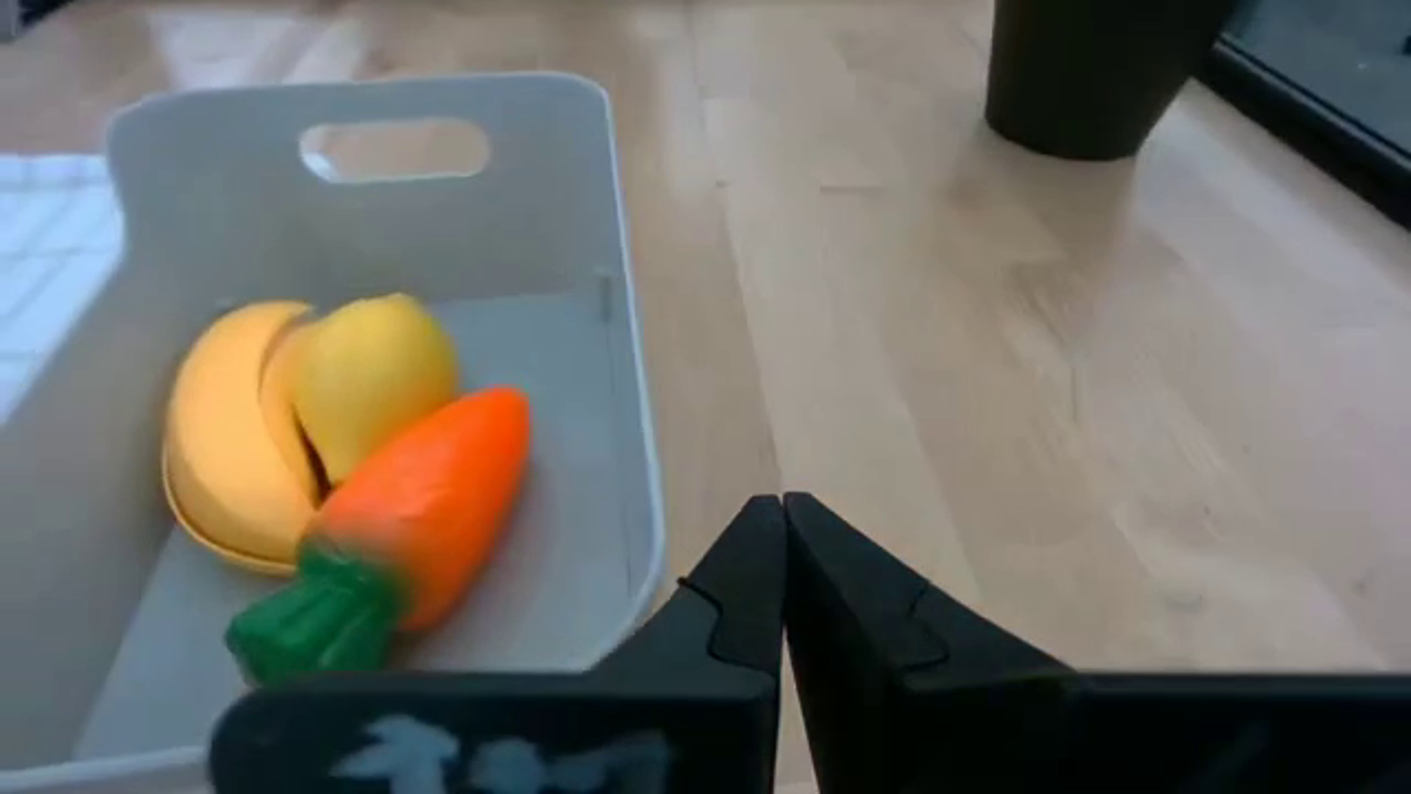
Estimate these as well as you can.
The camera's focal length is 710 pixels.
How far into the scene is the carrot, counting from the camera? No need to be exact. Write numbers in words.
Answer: Seventeen centimetres
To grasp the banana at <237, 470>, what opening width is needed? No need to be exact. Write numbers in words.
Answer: Three centimetres
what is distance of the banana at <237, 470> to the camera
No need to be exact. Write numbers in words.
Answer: Eighteen centimetres
